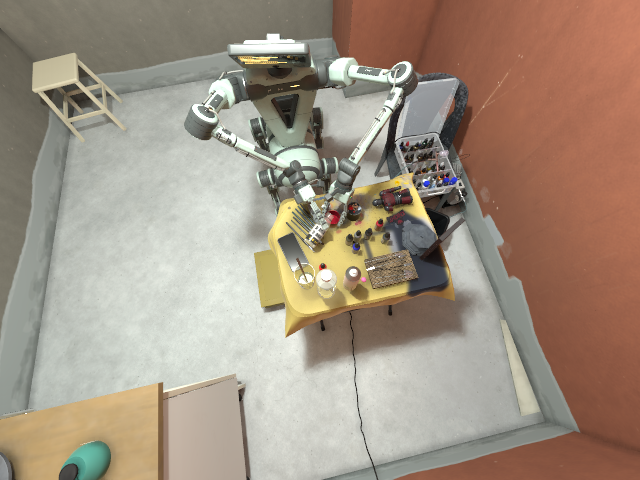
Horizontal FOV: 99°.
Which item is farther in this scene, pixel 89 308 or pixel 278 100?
pixel 89 308

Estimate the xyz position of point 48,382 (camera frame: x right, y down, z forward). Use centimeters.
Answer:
(-156.8, 82.3, 159.2)

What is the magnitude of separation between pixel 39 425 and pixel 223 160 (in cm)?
179.6

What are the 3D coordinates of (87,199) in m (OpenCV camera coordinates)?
(-1.721, -0.300, 2.040)

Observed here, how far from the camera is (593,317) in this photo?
1.12 m

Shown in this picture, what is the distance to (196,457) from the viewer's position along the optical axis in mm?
903

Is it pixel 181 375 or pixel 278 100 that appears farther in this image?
pixel 181 375

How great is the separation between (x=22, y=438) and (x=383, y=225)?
1.28 metres

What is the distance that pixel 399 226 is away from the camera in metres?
1.16

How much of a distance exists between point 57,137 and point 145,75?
2.759 feet

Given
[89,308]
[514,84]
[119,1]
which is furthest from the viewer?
[119,1]

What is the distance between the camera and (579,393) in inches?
48.84

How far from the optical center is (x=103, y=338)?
5.495 ft

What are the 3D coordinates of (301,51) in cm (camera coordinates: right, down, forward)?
(-5.8, -59.0, 86.3)

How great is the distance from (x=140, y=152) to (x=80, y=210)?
0.60 meters

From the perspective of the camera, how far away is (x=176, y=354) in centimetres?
163.3

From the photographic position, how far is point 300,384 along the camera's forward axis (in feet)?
5.12

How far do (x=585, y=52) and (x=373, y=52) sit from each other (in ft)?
4.52

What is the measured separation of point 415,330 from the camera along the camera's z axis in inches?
65.13

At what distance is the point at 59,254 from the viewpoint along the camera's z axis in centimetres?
188.3

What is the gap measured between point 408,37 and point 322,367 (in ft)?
7.60

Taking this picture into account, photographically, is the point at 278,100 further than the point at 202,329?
No

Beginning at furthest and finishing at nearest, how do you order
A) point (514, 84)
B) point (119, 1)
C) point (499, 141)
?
1. point (119, 1)
2. point (499, 141)
3. point (514, 84)
